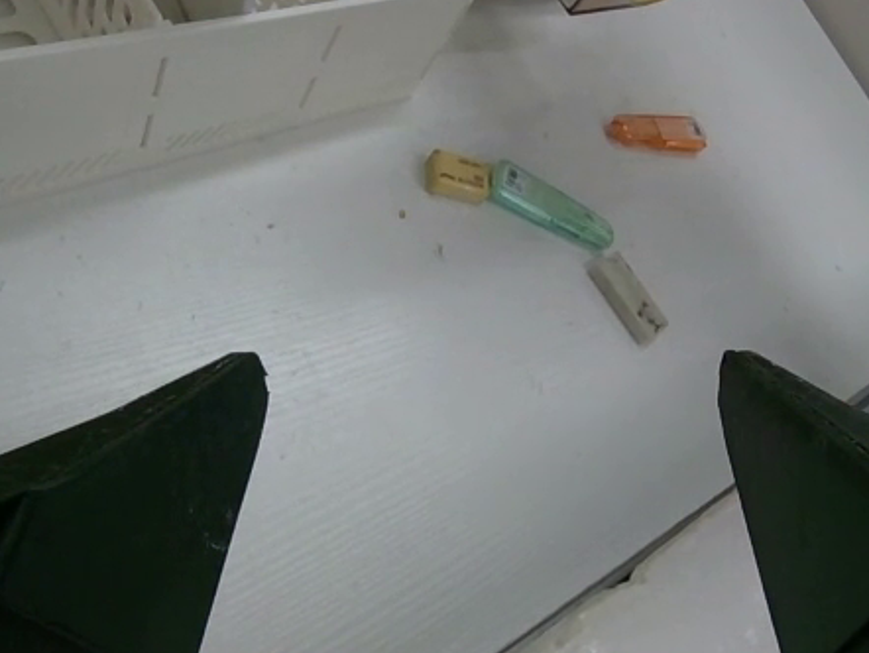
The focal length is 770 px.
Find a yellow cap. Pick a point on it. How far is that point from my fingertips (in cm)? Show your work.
Where the fingertips would meet: pixel (486, 368), depth: about 14.9 cm
Yellow cap: pixel (457, 176), depth: about 41.9 cm
Ahead = object depth - fingertip depth = 41.9 - 14.9 = 27.0 cm
Right of the fingertips: about -2.6 cm
Down from the fingertips: about -7.5 cm
Distance = sqrt(ahead^2 + right^2 + down^2) = sqrt(27.0^2 + (-2.6)^2 + (-7.5)^2) = 28.1 cm
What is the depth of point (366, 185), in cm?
39.9
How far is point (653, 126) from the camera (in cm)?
53.0
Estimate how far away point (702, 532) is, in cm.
40.9
